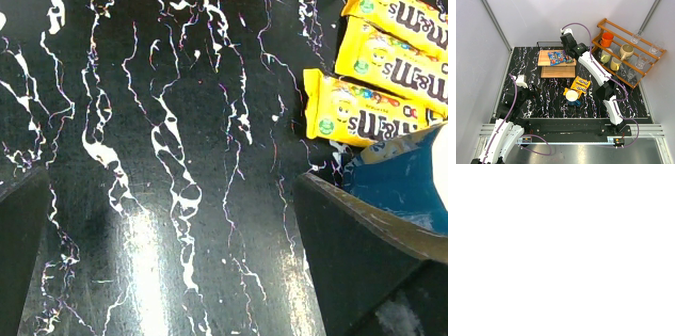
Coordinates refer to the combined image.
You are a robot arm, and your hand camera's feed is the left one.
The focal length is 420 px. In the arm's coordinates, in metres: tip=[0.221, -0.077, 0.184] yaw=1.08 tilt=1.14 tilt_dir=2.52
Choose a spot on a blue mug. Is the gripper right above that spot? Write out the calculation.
Blue mug: pixel (444, 187)
Going straight down, the gripper lands at: (106, 207)
Gap right in the picture ≈ 0.204 m
Gap up in the picture ≈ 0.013 m
Picture right, in the arm's axes = (cos(yaw), sin(yaw)) = (cos(1.08), sin(1.08)) = (0.471, 0.882)
Picture up, in the arm's axes = (-sin(yaw), cos(yaw)) = (-0.882, 0.471)
Move = gap right · picture right + gap up · picture up = 0.204 · (0.471, 0.882) + 0.013 · (-0.882, 0.471) = (0.085, 0.186) m
New position = tip + move = (0.221, -0.077) + (0.085, 0.186) = (0.306, 0.109) m
Distance to move = √(0.085² + 0.186²) = 0.205 m
Lined up (within 0.02 m)? 0.205 ≥ 0.02, so no
